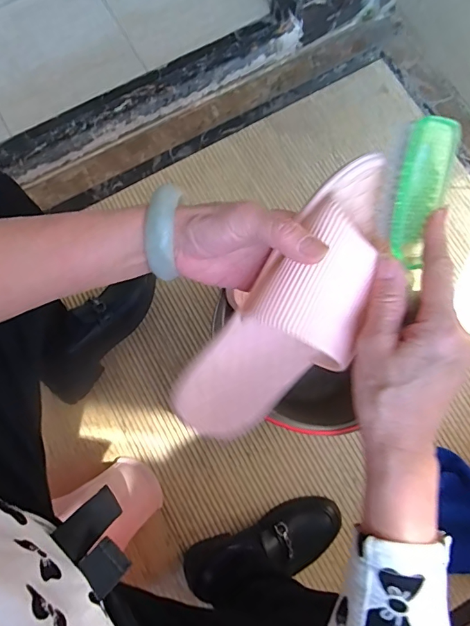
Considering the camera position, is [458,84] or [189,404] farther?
[458,84]

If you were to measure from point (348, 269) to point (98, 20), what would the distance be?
2.975ft

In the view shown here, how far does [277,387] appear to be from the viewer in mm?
374

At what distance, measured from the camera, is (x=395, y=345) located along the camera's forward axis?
260 millimetres

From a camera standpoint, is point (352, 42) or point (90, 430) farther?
point (352, 42)

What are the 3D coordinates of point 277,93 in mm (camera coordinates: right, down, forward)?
(86, -447, 879)

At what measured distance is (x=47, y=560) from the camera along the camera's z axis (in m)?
0.280

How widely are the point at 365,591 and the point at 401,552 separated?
0.032 metres

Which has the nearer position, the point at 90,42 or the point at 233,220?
the point at 233,220

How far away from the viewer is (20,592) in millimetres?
226

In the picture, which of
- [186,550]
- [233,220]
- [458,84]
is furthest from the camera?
[458,84]

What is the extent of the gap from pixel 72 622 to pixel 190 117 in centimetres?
83.3

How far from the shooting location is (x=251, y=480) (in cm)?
71.5

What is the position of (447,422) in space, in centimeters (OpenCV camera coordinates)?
(35.4, 18.3, 72.0)

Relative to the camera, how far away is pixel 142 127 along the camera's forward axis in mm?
851

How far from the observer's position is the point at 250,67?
2.811 feet

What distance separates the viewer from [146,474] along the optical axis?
0.707 m

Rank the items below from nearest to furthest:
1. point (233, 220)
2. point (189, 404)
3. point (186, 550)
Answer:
point (233, 220) < point (189, 404) < point (186, 550)

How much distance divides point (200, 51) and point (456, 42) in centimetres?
48.5

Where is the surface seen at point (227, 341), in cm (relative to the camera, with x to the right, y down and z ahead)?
(-0.6, 2.3, 34.0)

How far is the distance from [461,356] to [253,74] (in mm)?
809

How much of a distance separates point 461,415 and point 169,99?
77.9 centimetres

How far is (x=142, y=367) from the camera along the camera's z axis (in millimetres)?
751
